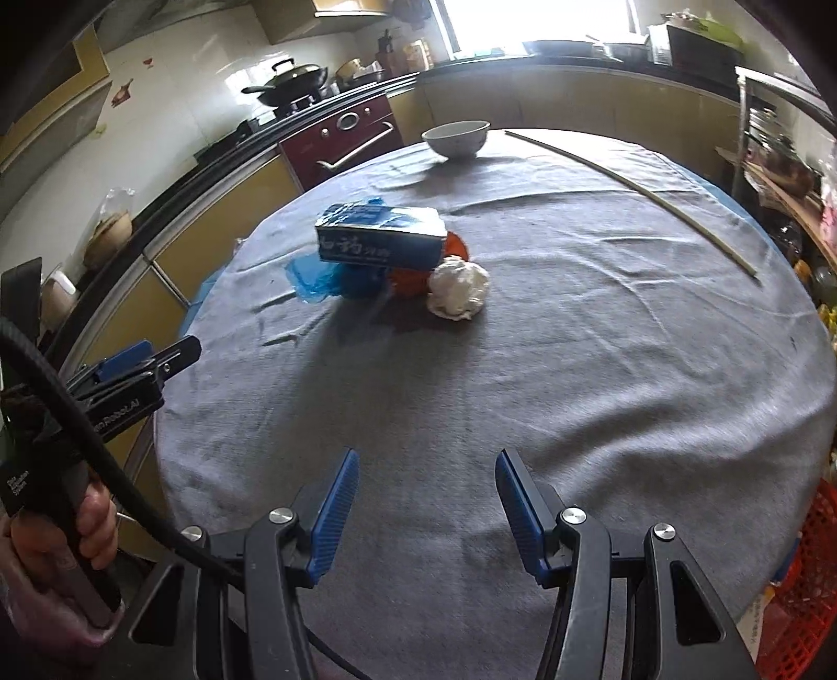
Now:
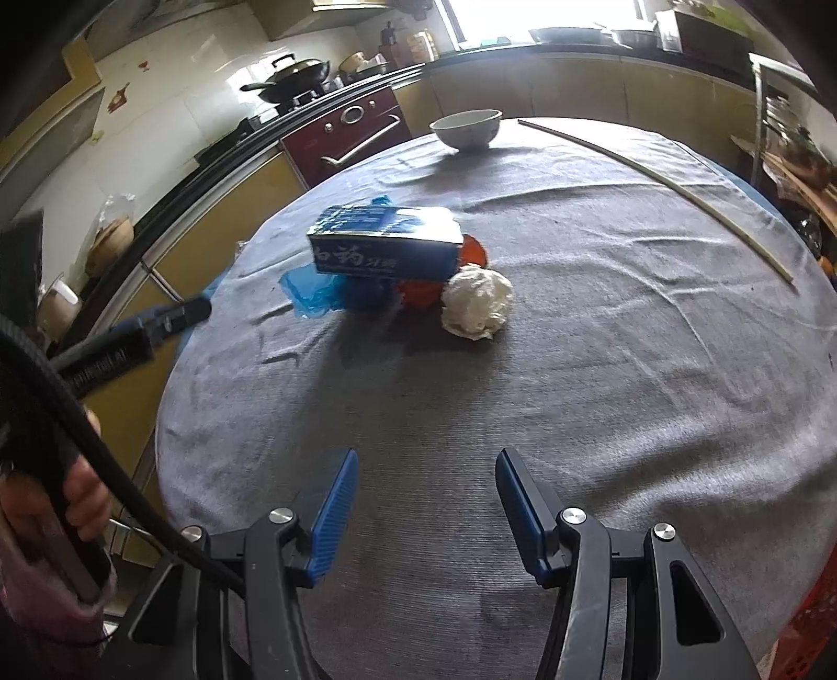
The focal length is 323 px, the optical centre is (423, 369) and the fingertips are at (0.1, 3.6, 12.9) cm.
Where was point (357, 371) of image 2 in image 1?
[351, 349]
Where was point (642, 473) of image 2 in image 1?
[603, 429]
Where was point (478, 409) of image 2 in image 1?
[458, 378]
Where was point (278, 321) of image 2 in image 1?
[277, 309]
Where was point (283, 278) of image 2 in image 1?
[289, 265]
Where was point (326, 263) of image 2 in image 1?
[330, 252]
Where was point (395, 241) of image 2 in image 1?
[390, 234]
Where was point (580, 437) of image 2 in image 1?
[547, 400]
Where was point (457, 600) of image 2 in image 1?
[440, 543]
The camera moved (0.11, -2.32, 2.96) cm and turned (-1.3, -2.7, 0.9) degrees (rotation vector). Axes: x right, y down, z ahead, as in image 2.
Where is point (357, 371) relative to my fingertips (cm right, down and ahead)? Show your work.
Same point in image 1: (351, 349)
Lens distortion: small
Without the rotation = (351, 349) rotated by (1.3, 2.7, -0.9) degrees = (366, 343)
Shift in y = 343 − 371 = -28 px
Pixels from centre = 343 − 369 = -26 px
Depth = (focal length × move down − pixels from centre × move ahead) ÷ shift = (323 × (-2.32) − (-26) × 2.96) ÷ (-28) = (-749.36 − (-76.96)) ÷ (-28) = -672.4 ÷ (-28) = 24.0 cm
Right of the camera = (x − centre x) × depth ÷ focal length = (357 − 423) × 24.0 ÷ 323 = -4.9 cm
Down from the camera = (y − centre y) × depth ÷ focal length = (371 − 369) × 24.0 ÷ 323 = 0.1 cm
Offset = (right, down, depth) − fingertips = (-4.9, 0.1, 24.0) − (0.1, 3.6, 12.9) = (-5.0, -3.5, 11.1) cm
Is that point where the fingertips would close? no
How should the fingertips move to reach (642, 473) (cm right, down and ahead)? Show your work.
Same point in image 1: (603, 429)
Lens distortion: too large to triangulate
Depth by eye ≈ 13.1 cm
Right of the camera ≈ 11.2 cm
Down from the camera ≈ 5.3 cm
Offset = (right, down, depth) − fingertips = (11.2, 5.3, 13.1) − (0.1, 3.6, 12.9) = (11.1, 1.7, 0.2) cm
Is that point where the fingertips would close? no
